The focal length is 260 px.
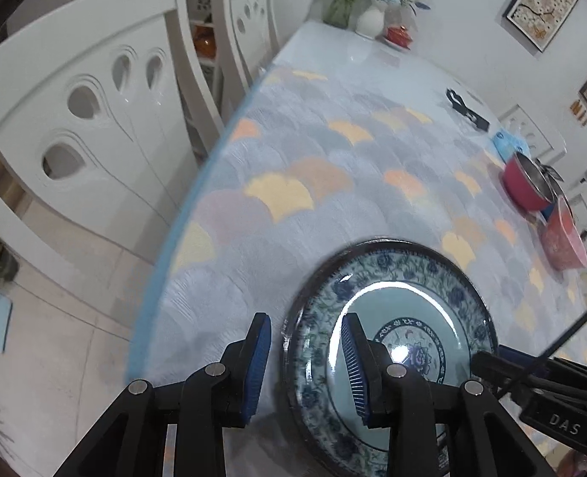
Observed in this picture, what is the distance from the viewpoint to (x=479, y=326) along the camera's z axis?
0.162 meters

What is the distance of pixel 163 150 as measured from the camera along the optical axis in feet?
1.035

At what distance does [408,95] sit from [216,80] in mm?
424

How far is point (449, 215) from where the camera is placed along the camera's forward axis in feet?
0.862

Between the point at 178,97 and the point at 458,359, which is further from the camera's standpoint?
the point at 178,97

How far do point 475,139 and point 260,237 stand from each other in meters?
0.559

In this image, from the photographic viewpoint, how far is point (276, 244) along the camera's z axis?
19.0cm

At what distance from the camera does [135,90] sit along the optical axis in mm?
236

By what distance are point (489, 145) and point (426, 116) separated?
26.1 centimetres

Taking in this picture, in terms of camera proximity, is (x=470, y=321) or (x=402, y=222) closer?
(x=470, y=321)

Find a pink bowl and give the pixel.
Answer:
(563, 242)

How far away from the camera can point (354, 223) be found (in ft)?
0.714

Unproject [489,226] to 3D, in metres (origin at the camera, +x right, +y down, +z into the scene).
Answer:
(0.262, -0.020, 0.281)

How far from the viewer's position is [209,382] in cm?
7.1

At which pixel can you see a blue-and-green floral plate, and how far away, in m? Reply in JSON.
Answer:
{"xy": [396, 310], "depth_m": 0.156}

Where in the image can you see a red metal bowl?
(529,182)

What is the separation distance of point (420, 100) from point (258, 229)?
0.505 metres

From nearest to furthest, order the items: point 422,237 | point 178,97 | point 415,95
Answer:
point 422,237 → point 178,97 → point 415,95

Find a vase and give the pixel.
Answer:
(369,15)

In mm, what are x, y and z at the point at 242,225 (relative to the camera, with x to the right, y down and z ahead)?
(-38, -10, 189)

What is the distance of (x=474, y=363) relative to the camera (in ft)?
0.462
